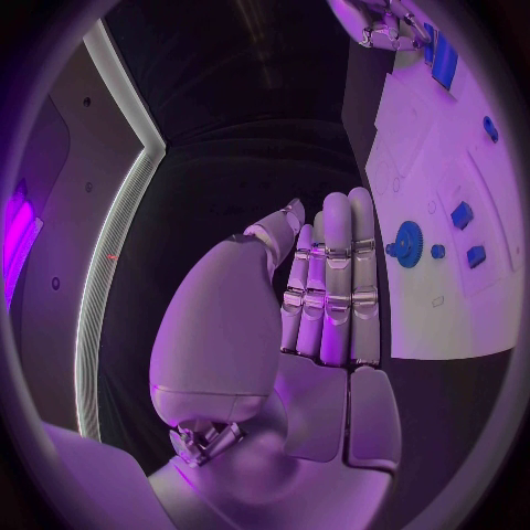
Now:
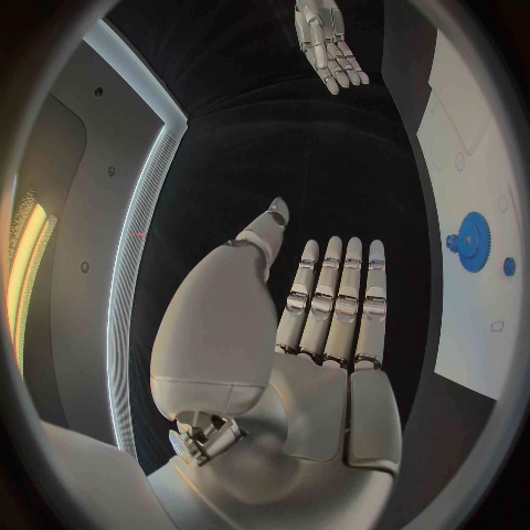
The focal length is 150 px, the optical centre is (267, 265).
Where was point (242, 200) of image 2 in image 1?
[215, 228]
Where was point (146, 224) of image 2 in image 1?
[118, 247]
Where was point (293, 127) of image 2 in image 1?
[263, 163]
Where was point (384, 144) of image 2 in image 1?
[342, 177]
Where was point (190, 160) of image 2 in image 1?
[166, 187]
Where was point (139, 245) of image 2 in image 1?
[111, 268]
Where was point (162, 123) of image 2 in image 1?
[142, 146]
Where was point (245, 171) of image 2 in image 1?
[219, 202]
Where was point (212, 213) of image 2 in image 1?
[186, 240]
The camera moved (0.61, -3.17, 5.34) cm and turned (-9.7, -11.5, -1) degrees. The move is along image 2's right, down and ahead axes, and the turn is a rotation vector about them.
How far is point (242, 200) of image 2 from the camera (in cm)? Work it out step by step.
In image 1: (215, 228)
Lens distortion: too large to triangulate
Depth: about 66.8 cm
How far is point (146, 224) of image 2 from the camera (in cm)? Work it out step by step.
In image 1: (118, 247)
Lens distortion: too large to triangulate
Depth: about 115.2 cm
